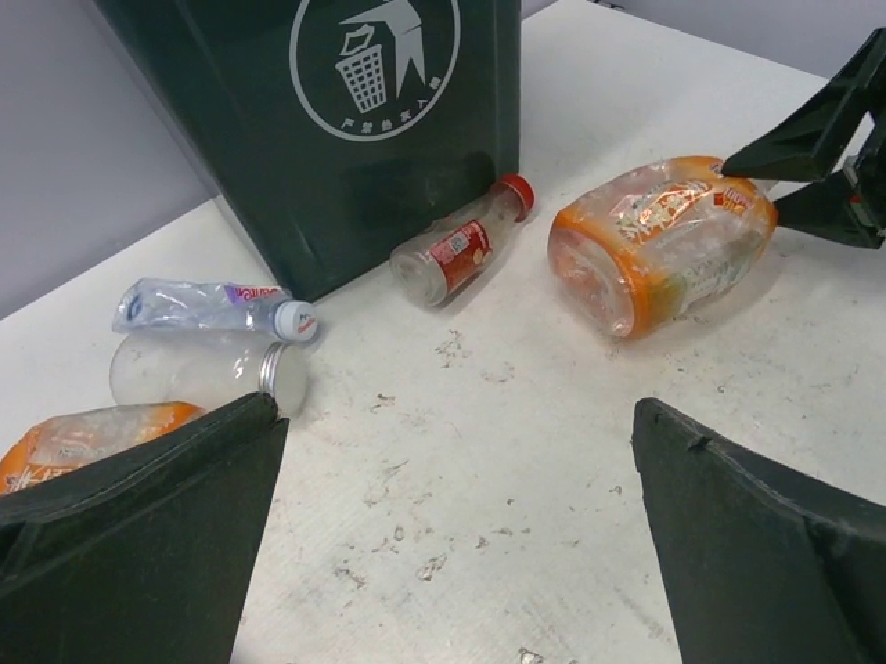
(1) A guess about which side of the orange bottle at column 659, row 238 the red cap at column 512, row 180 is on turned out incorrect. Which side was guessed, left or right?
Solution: Right
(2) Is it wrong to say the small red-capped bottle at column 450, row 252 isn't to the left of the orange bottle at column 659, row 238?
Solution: Yes
